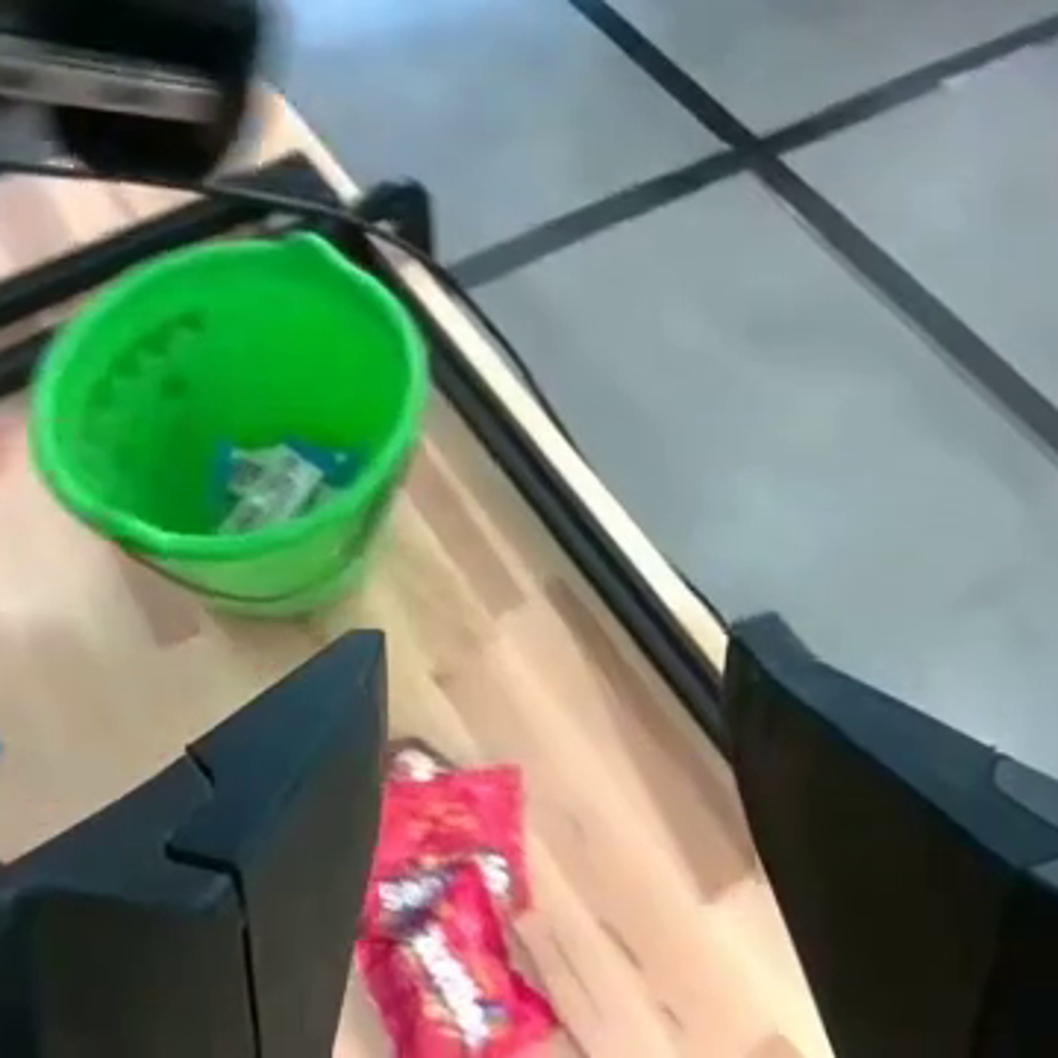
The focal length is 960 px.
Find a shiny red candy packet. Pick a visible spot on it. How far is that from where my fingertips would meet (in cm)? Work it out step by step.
Where the fingertips would meet: pixel (585, 686), depth ≈ 10.9 cm
Shiny red candy packet: pixel (459, 1009), depth ≈ 39.2 cm
Forward = object depth − fingertip depth = 39.2 − 10.9 = 28.3 cm
Right of the fingertips ≈ -2.4 cm
Down from the fingertips ≈ 18.2 cm
Straight-line distance = √(forward² + right² + down²) = √(28.3² + (-2.4)² + 18.2²) = 33.7 cm
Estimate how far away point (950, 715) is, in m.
1.345
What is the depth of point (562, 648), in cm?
49.2
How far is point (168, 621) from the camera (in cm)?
49.9
